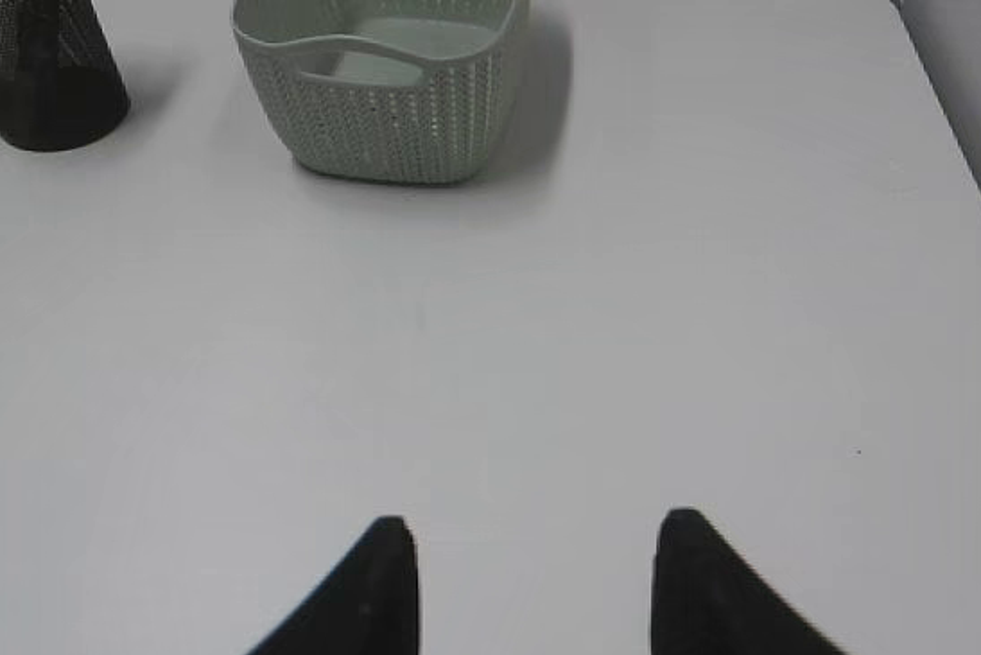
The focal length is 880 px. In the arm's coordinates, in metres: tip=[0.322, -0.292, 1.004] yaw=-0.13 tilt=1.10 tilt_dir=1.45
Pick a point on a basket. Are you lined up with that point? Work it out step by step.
Basket: at (388, 90)
Spot straight below the gripper: below the picture
Offset right in the picture ≈ -0.072 m
Offset up in the picture ≈ 0.347 m
Picture right, in the arm's axes = (cos(yaw), sin(yaw)) = (cos(-0.13), sin(-0.13)) = (0.992, -0.130)
Picture up, in the arm's axes = (-sin(yaw), cos(yaw)) = (0.130, 0.992)
Move = offset right · picture right + offset up · picture up = -0.072 · (0.992, -0.130) + 0.347 · (0.130, 0.992) = (-0.026, 0.354) m
New position = tip + move = (0.322, -0.292) + (-0.026, 0.354) = (0.296, 0.062) m
Length of the move = √((-0.026)² + 0.354²) = 0.355 m
Lined up (within 0.02 m)? 0.355 ≥ 0.02, so no
